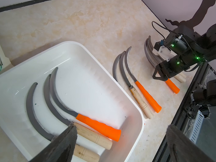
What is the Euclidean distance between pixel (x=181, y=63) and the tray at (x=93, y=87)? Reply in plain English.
A string stretched from pixel (x=181, y=63) to the tray at (x=93, y=87) would measure 31 cm.

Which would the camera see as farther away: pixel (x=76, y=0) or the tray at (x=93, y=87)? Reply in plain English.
Comparing pixel (x=76, y=0) with the tray at (x=93, y=87), the object at greater depth is pixel (x=76, y=0).

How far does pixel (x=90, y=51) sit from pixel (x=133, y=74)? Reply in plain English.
The direct distance between pixel (x=133, y=74) and pixel (x=90, y=51) works out to 20 cm.

